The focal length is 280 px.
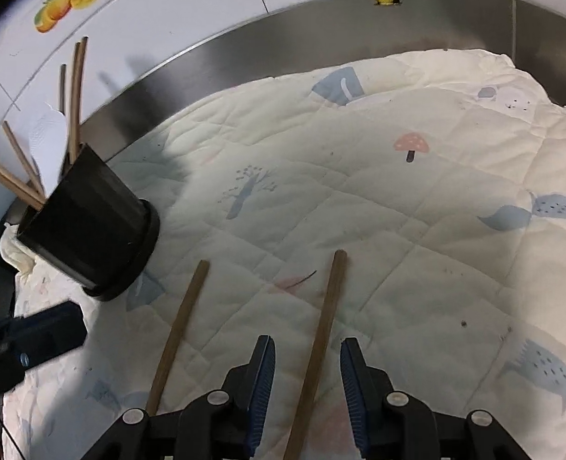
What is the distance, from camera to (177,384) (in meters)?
0.152

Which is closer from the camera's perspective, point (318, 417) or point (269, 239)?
point (318, 417)

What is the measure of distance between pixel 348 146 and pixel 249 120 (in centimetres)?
10.9

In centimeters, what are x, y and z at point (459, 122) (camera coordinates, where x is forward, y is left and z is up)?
(19.1, -14.3, 9.5)

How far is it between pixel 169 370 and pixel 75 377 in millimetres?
133

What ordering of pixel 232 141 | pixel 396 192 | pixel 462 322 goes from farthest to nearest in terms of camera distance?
pixel 232 141
pixel 396 192
pixel 462 322

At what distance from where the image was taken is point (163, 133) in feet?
0.956

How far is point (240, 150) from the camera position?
0.887ft

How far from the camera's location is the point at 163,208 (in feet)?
0.875

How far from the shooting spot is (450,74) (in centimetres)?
22.1

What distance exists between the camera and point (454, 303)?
12.2 cm

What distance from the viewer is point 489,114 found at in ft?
0.595

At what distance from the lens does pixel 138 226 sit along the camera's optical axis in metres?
0.229

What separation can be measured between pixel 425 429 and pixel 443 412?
0.062 metres

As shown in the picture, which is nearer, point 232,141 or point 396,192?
point 396,192

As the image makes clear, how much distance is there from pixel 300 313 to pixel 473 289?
0.316ft

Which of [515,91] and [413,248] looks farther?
[515,91]

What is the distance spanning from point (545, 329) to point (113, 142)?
1.396 ft

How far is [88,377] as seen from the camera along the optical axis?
181 mm

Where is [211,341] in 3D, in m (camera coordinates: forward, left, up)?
(0.162, 0.046, -0.068)

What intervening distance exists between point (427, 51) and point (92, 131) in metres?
0.385

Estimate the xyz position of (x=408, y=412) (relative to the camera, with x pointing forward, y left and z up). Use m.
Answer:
(0.061, -0.035, -0.050)

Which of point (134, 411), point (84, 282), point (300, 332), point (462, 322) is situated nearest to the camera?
point (134, 411)
